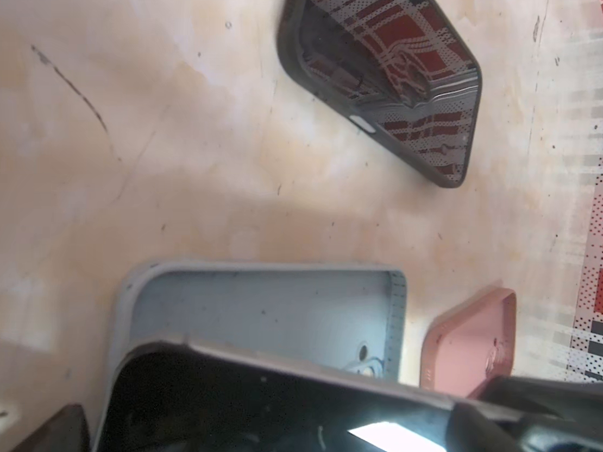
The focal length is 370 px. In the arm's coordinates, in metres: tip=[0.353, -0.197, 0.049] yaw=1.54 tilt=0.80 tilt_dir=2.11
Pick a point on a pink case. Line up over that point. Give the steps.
Pink case: at (473, 343)
Where the gripper would land: (187, 374)
Offset right in the picture ≈ 0.245 m
Offset up in the picture ≈ -0.052 m, ignoring height (the point only appears above the landing spot because of the viewpoint)
Picture right, in the arm's axes = (cos(yaw), sin(yaw)) = (cos(1.54), sin(1.54)) = (0.031, 1.000)
Picture up, in the arm's axes = (-sin(yaw), cos(yaw)) = (-1.000, 0.031)
Move = offset right · picture right + offset up · picture up = 0.245 · (0.031, 1.000) + (-0.052) · (-1.000, 0.031) = (0.060, 0.243) m
Target = tip + move = (0.353, -0.197) + (0.060, 0.243) = (0.413, 0.046) m
Length of the move = √(0.060² + 0.243²) = 0.250 m
Lined up before the move (within 0.02 m)? 0.250 ≥ 0.02, so no
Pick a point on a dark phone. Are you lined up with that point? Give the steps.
Dark phone: at (381, 49)
Where the gripper would land: (187, 374)
Offset right in the picture ≈ 0.087 m
Offset up in the picture ≈ 0.115 m
Picture right, in the arm's axes = (cos(yaw), sin(yaw)) = (cos(1.54), sin(1.54)) = (0.031, 1.000)
Picture up, in the arm's axes = (-sin(yaw), cos(yaw)) = (-1.000, 0.031)
Move = offset right · picture right + offset up · picture up = 0.087 · (0.031, 1.000) + 0.115 · (-1.000, 0.031) = (-0.112, 0.091) m
Target = tip + move = (0.353, -0.197) + (-0.112, 0.091) = (0.241, -0.106) m
Length of the move = √((-0.112)² + 0.091²) = 0.144 m
Lined up (within 0.02 m)? 0.144 ≥ 0.02, so no
